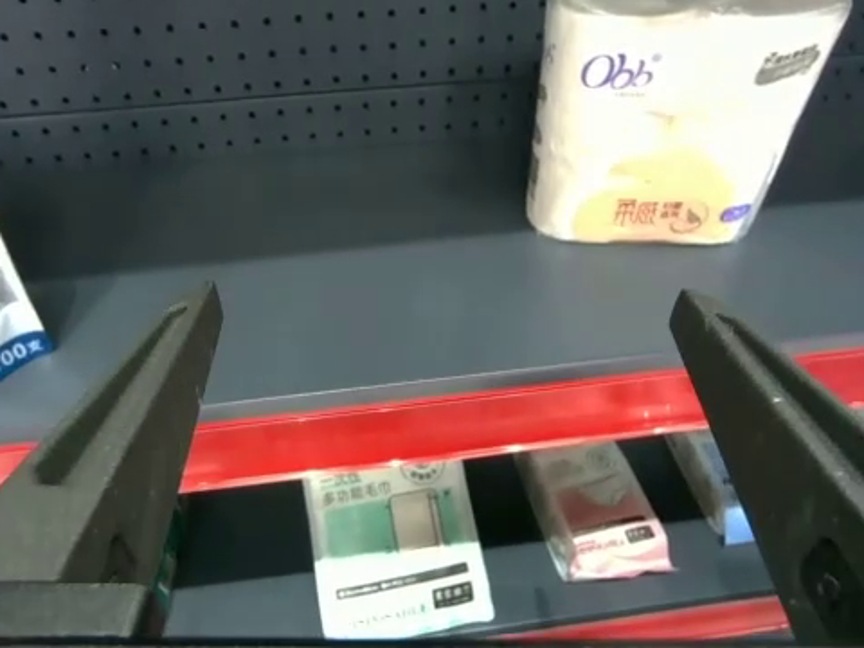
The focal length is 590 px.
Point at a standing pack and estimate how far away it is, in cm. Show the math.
Position in the image: (677, 117)
Edges: (535, 122), (796, 122)
Size in the image = 796 - 535 = 261 px
True size ~ 15.3 cm
Distance from the camera = focal length * true size / size in the image = 590 * 15.3 / 261 = 34.6 cm
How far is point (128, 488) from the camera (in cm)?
8.4
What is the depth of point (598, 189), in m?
0.379
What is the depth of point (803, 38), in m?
0.309
